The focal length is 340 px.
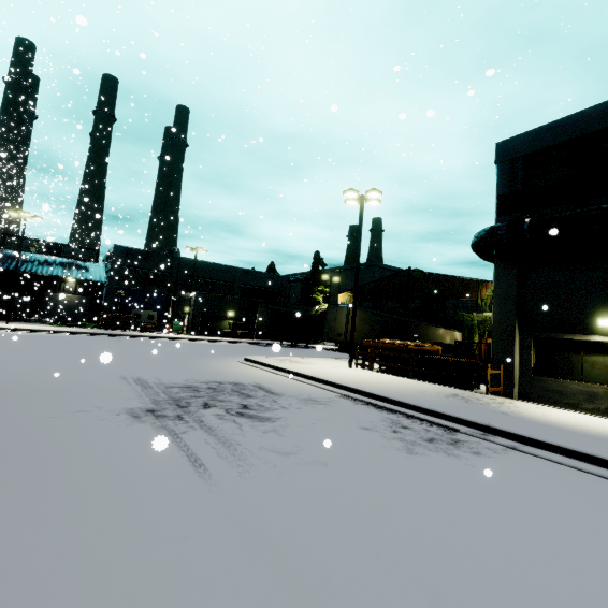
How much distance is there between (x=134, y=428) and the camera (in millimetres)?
6617

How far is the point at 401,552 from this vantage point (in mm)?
3596

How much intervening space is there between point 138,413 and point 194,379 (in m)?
4.89

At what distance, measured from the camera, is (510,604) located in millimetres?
3042

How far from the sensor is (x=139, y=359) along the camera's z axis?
16.7m

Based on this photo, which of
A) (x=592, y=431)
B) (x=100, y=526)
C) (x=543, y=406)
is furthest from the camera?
(x=543, y=406)

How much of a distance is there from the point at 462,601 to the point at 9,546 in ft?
13.1

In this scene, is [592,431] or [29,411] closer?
[29,411]

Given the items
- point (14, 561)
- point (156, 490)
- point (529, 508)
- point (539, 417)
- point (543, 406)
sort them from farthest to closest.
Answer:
point (543, 406) > point (539, 417) > point (529, 508) > point (156, 490) > point (14, 561)

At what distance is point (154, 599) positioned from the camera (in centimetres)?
270

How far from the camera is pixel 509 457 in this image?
23.1 feet

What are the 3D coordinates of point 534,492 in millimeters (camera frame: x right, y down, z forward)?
(3518, 2883, 5425)

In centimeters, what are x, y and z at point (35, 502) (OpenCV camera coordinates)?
(-298, 220, 384)

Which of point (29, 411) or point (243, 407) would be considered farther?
point (243, 407)

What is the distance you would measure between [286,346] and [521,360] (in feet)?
91.0

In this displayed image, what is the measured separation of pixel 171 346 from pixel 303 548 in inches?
954

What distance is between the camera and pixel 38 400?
7.93m

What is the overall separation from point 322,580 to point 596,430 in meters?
9.46

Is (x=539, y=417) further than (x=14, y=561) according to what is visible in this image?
Yes

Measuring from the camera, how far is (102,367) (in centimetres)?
1323

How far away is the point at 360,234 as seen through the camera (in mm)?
19605

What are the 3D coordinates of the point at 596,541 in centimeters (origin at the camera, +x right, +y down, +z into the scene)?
(343, 279, 420)

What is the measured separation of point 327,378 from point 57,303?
44798mm
